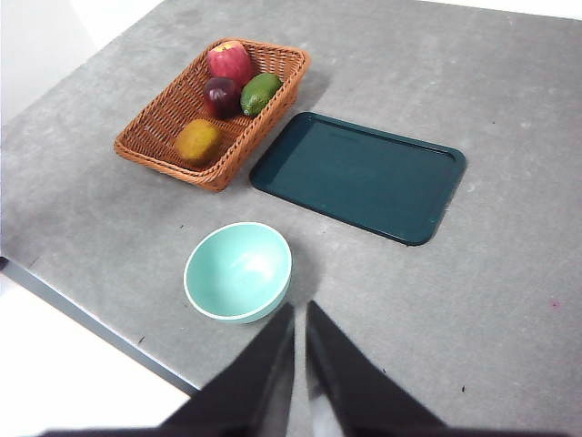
Seen from the camera, the red fruit at [232, 60] lies at a depth of 645 mm.
From the lens, the spot at pixel [338, 347] is about 93 mm away.
The photo places the dark purple fruit at [221, 95] at a depth of 620 mm.
The green fruit at [259, 92] appears at a camera distance of 612 mm.
A string stretched from the dark purple fruit at [221, 95] to the spot at pixel [540, 210] would measure 459 mm.
Measured point to point, the spot at pixel [435, 231] and the green fruit at [259, 92] are 324 mm apart.
